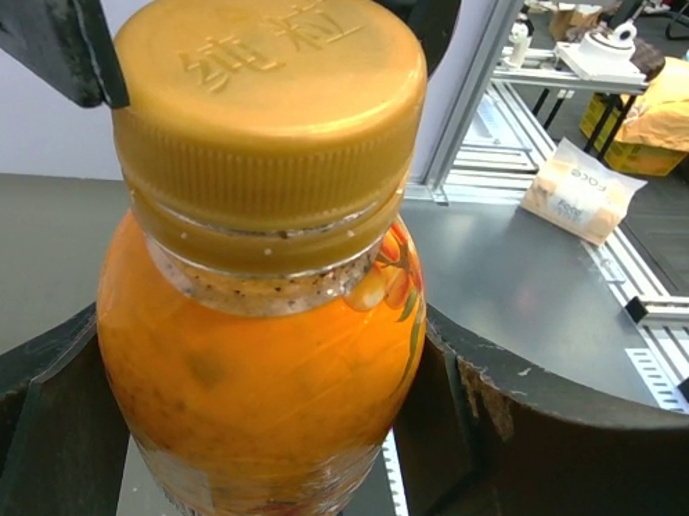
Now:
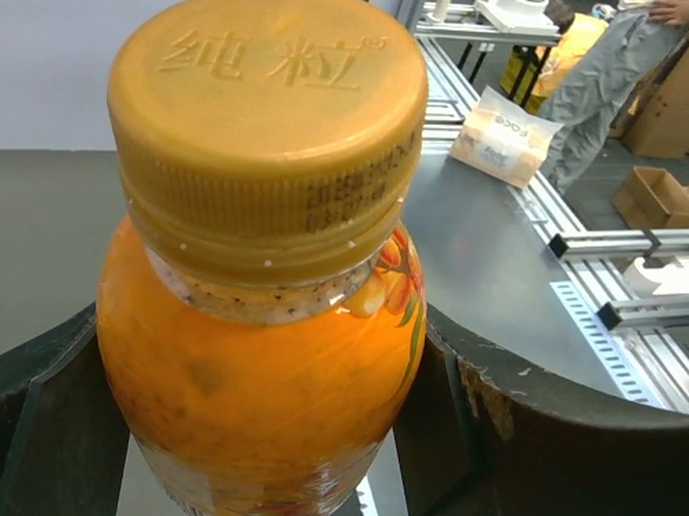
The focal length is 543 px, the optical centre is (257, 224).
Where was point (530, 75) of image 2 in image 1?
[613, 120]
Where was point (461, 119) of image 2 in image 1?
[534, 169]
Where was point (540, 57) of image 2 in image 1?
[624, 102]
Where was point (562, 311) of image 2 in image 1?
[638, 381]
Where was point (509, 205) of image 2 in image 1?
[583, 262]
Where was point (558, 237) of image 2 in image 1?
[636, 300]
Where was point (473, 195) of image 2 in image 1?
[544, 249]
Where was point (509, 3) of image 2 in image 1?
[592, 50]
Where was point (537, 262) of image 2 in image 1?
[612, 325]
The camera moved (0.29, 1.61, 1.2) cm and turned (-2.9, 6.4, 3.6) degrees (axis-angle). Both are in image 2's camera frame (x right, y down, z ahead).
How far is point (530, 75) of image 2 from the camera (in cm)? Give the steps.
Match in image 1: (613, 120)
Lens distortion: small
Corrected for the turn = (613, 120) rotated by (2.9, -6.4, -3.6) degrees = (528, 79)
Shift in y = 79 - 75 = 4 px, too small to triangulate
Depth by eye ≈ 236.4 cm
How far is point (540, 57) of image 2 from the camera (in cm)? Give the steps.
Match in image 1: (624, 102)
Lens distortion: small
Corrected for the turn = (624, 102) rotated by (2.9, -6.4, -3.6) degrees = (537, 62)
Shift in y = 62 - 57 = 5 px, too small to triangulate
Depth by eye ≈ 230.4 cm
